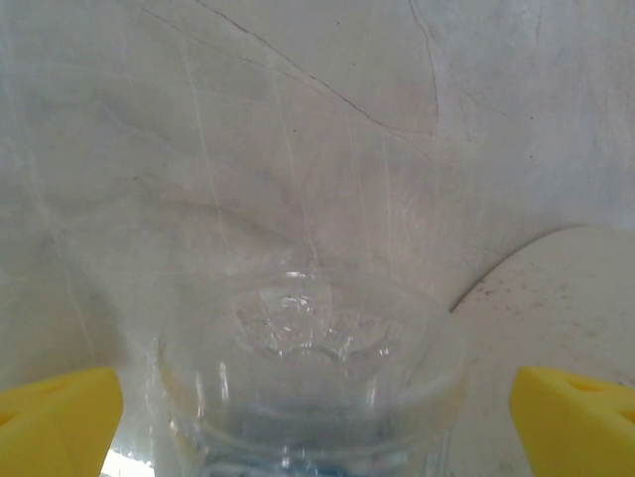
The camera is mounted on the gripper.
> How far apart are pixel x=577, y=191 and pixel x=287, y=420 in real space, point to point?
about 16.4 centimeters
> How far apart are pixel x=198, y=179 and pixel x=123, y=318 in real space, point to point?
about 4.1 centimeters
> How far apart are pixel x=393, y=276 and pixel x=208, y=81 in real space, point to point?
about 8.6 centimeters
> Tell me if pixel x=577, y=191 is nearer to the camera than 8 centimeters.
no
> Compute the depth of pixel x=198, y=179 in camera coordinates.
about 10.0 centimeters
> Camera distance of pixel x=123, y=318?
about 10.0 centimeters
> Depth reading at pixel x=393, y=276?
about 13.8 centimeters
